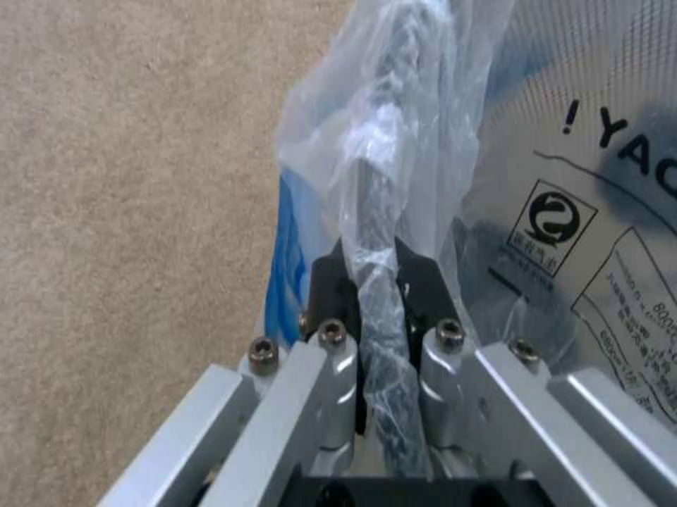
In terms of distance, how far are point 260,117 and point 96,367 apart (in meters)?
0.238

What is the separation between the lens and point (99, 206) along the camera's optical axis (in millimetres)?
343

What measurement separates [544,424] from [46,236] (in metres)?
0.428

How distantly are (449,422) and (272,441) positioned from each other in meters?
0.055

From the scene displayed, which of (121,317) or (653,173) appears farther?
(121,317)

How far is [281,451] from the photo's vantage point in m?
0.064

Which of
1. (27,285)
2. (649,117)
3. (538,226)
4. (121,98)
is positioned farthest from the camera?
(121,98)

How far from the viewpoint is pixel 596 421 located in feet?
0.243

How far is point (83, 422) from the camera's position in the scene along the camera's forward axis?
302 mm

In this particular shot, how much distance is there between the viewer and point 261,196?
349 mm

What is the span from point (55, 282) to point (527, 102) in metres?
0.414

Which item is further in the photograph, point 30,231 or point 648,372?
point 30,231

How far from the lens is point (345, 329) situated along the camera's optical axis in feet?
0.344

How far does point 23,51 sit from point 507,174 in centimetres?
50.6

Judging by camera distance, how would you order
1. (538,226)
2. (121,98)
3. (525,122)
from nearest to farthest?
(525,122), (538,226), (121,98)

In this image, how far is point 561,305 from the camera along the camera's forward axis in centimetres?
25.4

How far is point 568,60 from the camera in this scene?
0.608 feet

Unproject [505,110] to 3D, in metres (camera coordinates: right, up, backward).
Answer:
(0.103, 0.068, -0.214)

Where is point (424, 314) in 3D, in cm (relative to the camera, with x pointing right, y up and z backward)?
(2.6, -1.3, -10.6)

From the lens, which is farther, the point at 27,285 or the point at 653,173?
the point at 27,285

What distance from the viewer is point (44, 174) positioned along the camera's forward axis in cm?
35.0

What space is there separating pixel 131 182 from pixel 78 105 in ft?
0.316

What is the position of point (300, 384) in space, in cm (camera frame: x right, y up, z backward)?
(-0.9, -2.2, -7.9)
